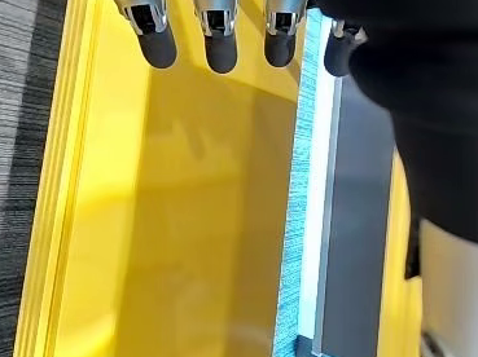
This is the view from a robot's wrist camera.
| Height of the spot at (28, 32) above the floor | 0 inches |
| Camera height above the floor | 19 inches |
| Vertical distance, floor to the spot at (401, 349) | 18 inches |
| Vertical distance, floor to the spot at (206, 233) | 7 inches |
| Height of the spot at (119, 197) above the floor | 7 inches |
